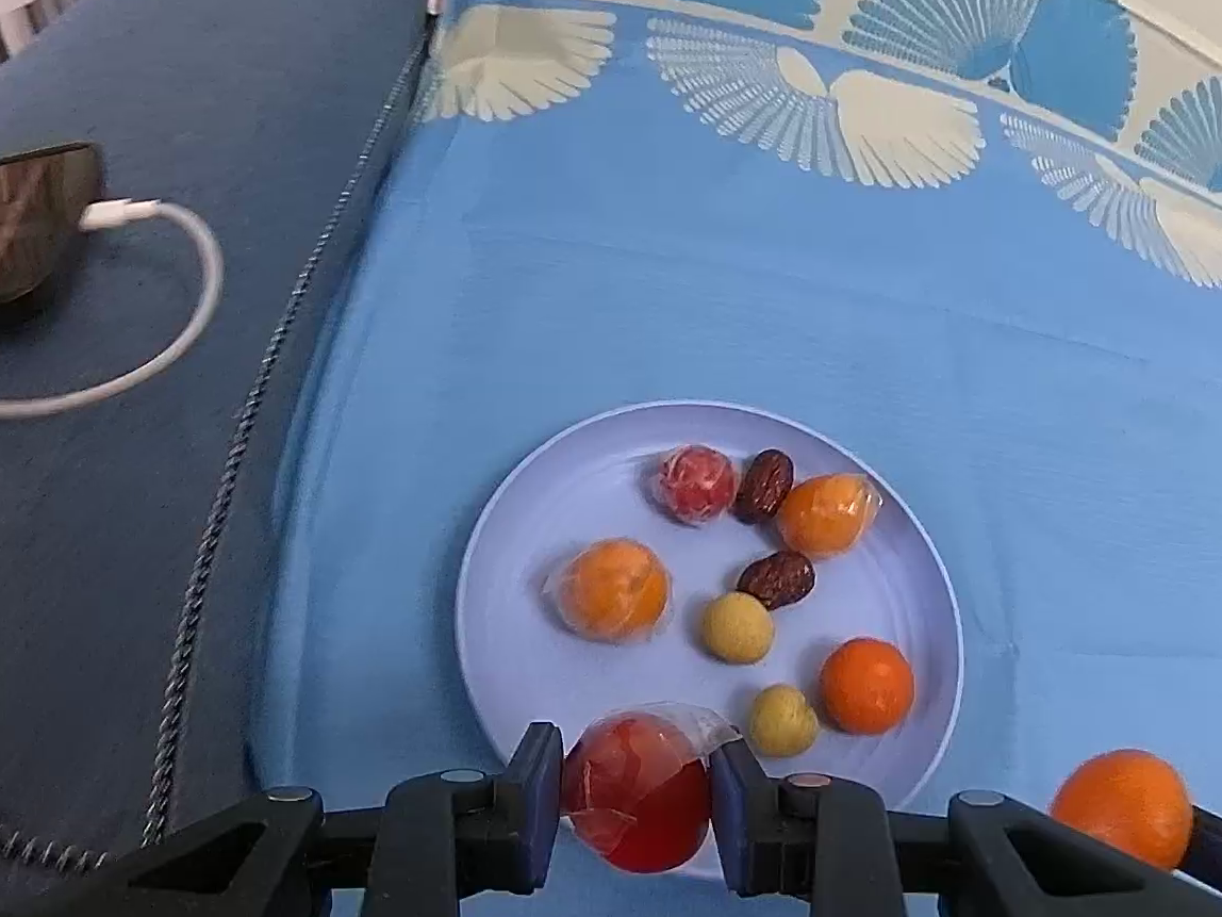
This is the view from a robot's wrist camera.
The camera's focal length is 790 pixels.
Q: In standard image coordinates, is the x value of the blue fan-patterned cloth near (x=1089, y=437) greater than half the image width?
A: Yes.
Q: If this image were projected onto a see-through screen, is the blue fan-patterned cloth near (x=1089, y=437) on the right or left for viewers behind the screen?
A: Left.
